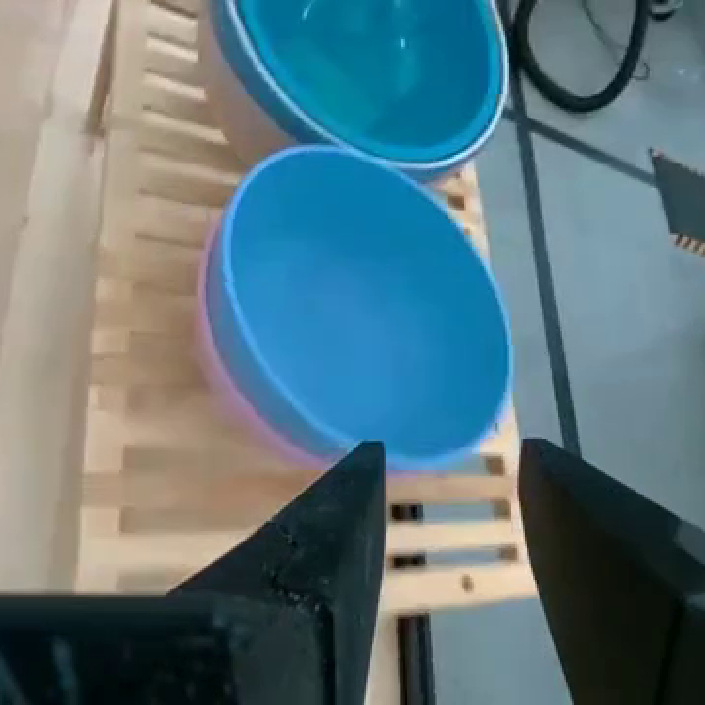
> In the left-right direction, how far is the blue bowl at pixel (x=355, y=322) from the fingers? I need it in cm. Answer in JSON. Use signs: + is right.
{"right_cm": -3}
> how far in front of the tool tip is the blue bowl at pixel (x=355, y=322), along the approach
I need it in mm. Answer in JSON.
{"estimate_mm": 205}
